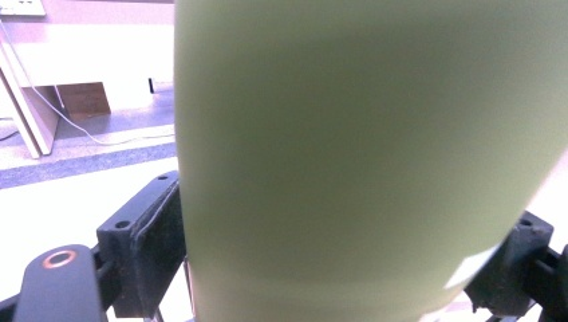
Along the camera's viewing axis, pixel (48, 136) is 1.4 m out.
Along the camera's viewing axis, pixel (164, 83) is 2.2 m out.
Along the camera's viewing axis, pixel (114, 43) is 1.3 m out.
